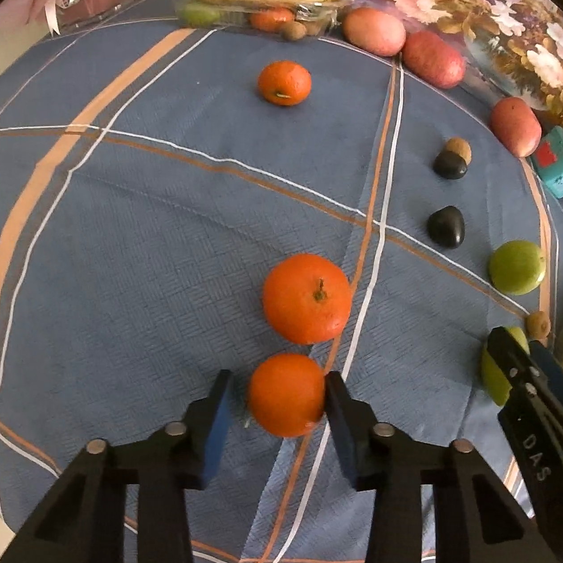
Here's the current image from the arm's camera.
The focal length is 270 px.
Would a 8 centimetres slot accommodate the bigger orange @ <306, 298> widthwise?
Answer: yes
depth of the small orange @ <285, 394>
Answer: approx. 10.2 centimetres
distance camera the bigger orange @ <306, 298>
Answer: approx. 10.7 centimetres
